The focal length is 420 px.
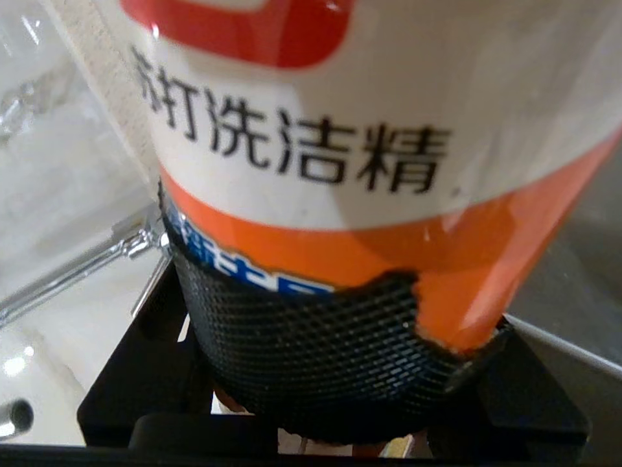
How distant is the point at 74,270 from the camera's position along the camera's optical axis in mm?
403

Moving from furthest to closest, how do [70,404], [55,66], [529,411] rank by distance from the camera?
1. [70,404]
2. [55,66]
3. [529,411]

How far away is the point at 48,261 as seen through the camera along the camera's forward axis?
1.481 feet

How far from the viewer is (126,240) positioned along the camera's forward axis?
42.0 cm

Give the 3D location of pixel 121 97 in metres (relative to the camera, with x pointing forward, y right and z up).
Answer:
(0.424, -0.199, 0.143)

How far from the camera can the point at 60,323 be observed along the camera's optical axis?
19.37 inches

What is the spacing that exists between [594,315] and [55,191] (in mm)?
578

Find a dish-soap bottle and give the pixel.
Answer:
(375, 130)

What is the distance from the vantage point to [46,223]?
0.438 metres

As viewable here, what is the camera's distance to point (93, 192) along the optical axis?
0.447m

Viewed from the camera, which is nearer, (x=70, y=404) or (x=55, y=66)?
(x=55, y=66)

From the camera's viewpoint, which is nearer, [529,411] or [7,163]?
[529,411]

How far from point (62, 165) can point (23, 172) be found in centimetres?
3.9

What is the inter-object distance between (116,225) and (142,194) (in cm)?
5.5

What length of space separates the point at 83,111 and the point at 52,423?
0.426 m

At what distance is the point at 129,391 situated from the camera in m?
0.074

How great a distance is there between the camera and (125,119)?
1.427ft

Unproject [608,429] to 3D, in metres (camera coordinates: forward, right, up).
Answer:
(0.388, 0.259, -0.173)
